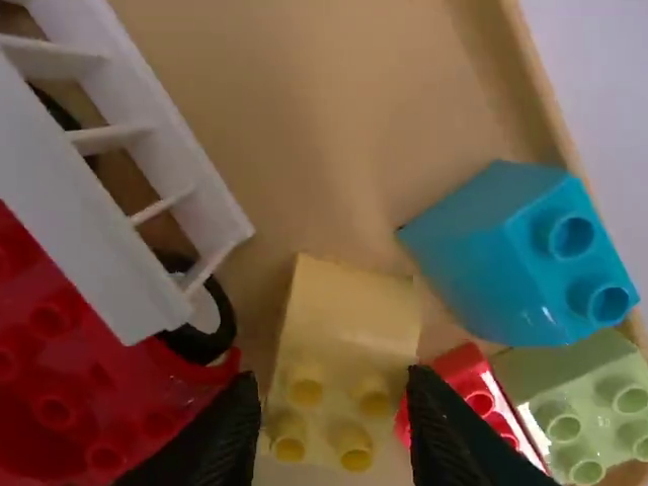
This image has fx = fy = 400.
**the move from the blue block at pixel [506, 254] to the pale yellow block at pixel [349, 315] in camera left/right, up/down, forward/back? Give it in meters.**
0.029 to the left, 0.014 down and 0.014 forward

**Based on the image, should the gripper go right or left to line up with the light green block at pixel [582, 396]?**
right

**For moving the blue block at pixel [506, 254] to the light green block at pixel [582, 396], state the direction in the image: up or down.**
down

